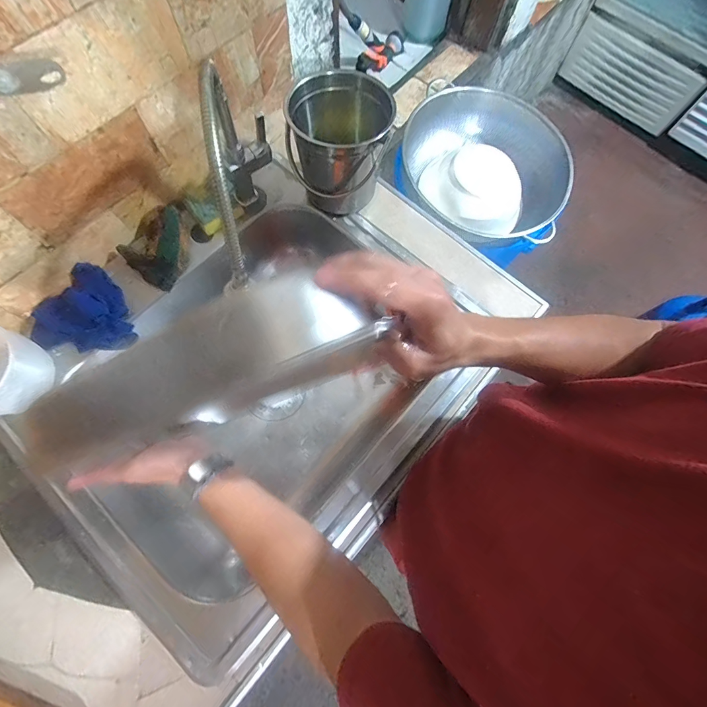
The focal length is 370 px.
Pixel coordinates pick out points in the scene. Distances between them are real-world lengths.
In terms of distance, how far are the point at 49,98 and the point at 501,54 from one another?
144.9 centimetres

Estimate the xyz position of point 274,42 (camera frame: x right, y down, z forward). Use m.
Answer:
(-0.123, -0.482, 0.572)

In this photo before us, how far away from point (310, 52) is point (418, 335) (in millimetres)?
662

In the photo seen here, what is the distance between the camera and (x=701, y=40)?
1.337 metres

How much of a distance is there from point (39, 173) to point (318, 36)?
1.648 feet

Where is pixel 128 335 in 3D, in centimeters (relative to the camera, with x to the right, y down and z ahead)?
(-34.9, -2.7, 57.3)

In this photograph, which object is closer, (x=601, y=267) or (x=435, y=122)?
(x=435, y=122)

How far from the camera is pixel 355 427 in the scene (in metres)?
0.667

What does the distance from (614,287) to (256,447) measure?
1.670 metres

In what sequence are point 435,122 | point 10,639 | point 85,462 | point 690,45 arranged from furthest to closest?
point 690,45
point 435,122
point 10,639
point 85,462

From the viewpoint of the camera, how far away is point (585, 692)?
16.0 centimetres

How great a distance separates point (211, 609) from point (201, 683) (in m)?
0.080

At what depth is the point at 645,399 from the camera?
0.797 feet

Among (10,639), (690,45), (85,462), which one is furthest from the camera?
(690,45)

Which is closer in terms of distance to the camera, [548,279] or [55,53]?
[55,53]

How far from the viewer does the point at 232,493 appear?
1.257 ft

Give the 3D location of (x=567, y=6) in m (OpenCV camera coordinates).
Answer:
(0.904, -1.462, 1.556)

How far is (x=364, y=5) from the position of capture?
1.536 metres

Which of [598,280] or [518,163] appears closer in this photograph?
[518,163]

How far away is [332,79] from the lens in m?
0.528

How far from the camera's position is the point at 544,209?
0.751 m

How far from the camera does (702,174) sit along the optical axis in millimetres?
1572

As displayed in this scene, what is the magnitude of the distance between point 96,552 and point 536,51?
2.300 meters
